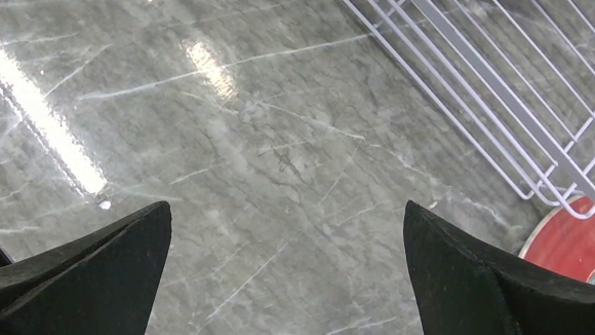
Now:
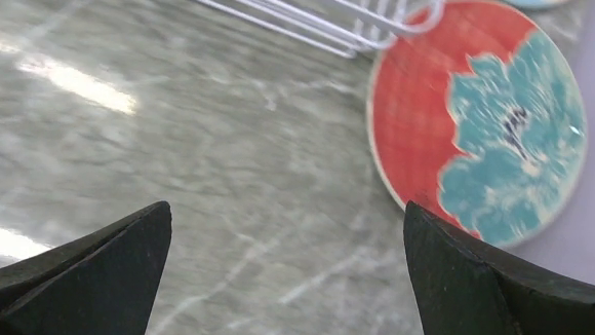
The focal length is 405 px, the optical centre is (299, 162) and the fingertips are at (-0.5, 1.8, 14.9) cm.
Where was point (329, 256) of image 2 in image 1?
out of view
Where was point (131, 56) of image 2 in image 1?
[344, 106]
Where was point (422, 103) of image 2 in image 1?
[565, 270]
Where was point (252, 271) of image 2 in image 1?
out of view
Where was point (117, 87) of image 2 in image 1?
[321, 127]
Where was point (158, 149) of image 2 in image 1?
[327, 194]
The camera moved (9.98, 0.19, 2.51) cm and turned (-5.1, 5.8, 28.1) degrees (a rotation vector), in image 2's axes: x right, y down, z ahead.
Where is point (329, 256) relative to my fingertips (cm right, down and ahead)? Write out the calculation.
Match in image 1: out of view, so can't triangulate
Depth by eye ≈ 33.1 cm
Right of the camera = (x - centre x) · depth / focal length = (329 - 299) · 33.1 / 405 = 2.5 cm
Down from the camera = (y - centre y) · depth / focal length = (256 - 162) · 33.1 / 405 = 7.7 cm
Offset = (right, down, depth) - fingertips = (2.5, 7.7, 33.1) - (-0.5, 1.8, 14.9) = (3.0, 5.9, 18.2) cm
Would closing now pinch that exact spot? no
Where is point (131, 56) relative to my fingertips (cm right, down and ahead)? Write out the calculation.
Match in image 1: (344, 106)
Lens distortion: small
Corrected for the turn = (344, 106) rotated by (5.1, -5.8, -28.1) degrees = (264, 65)
Disparity in x = 264 - 131 = 133 px
Pixels from centre = 264 - 299 = -35 px
Depth = (focal length · move right - pixels from centre · move ahead) / disparity = (405 · 9.98 - (-35) · 2.51) / 133 = (4041.9 - (-87.85)) / 133 = 4129.75 / 133 = 31.1 cm
Right of the camera = (x - centre x) · depth / focal length = (131 - 299) · 31.1 / 405 = -12.9 cm
Down from the camera = (y - centre y) · depth / focal length = (56 - 162) · 31.1 / 405 = -8.1 cm
Offset = (right, down, depth) - fingertips = (-12.9, -8.1, 31.1) - (-0.5, 1.8, 14.9) = (-12.4, -9.9, 16.2) cm
Would closing now pinch that exact spot? no
